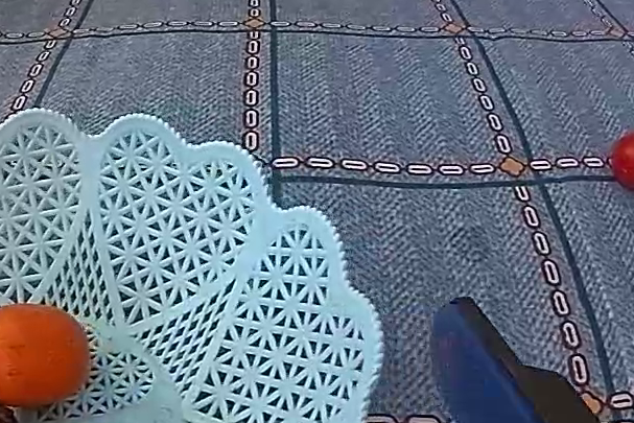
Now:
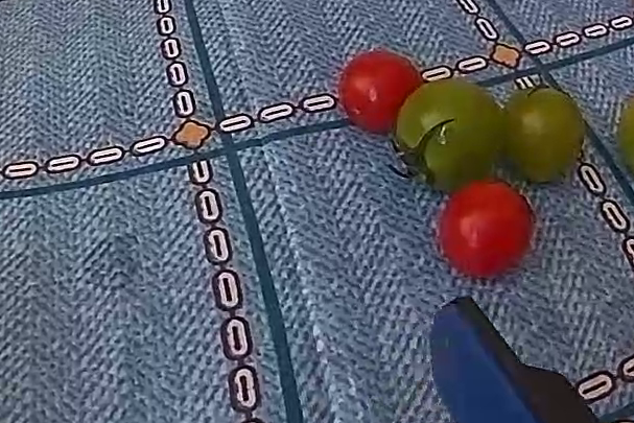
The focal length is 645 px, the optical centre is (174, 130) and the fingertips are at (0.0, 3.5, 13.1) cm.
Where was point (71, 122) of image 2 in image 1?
[420, 141]
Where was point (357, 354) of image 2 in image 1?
[633, 322]
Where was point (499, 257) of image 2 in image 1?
out of view
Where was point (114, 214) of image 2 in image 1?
[465, 211]
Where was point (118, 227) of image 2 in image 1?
[470, 220]
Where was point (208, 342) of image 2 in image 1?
[542, 303]
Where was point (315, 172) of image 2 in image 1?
[597, 207]
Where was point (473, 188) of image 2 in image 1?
out of view
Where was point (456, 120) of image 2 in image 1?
out of view
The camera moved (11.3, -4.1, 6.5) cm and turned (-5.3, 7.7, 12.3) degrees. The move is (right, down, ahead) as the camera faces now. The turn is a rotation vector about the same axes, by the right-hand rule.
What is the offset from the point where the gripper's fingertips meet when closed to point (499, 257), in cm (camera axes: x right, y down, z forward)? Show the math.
In image 1: out of view, so can't triangulate
Depth ~ 15.7 cm
Right of the camera ~ 8.8 cm
Down from the camera ~ 3.5 cm
Offset = (right, down, depth) - fingertips = (8.8, 3.5, 15.7) - (0.0, 3.5, 13.1) = (8.8, 0.0, 2.6) cm
Is that point where the fingertips would close? no
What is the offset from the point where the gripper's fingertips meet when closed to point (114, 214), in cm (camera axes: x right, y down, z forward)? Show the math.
In image 1: (465, 211)
Lens distortion: too large to triangulate
Depth ~ 21.0 cm
Right of the camera = (x - centre x) * depth / focal length = (114 - 174) * 21.0 / 645 = -2.0 cm
Down from the camera = (y - centre y) * depth / focal length = (214 - 130) * 21.0 / 645 = 2.7 cm
Offset = (right, down, depth) - fingertips = (-2.0, 2.7, 21.0) - (0.0, 3.5, 13.1) = (-2.0, -0.8, 7.9) cm
Is that point where the fingertips would close? no
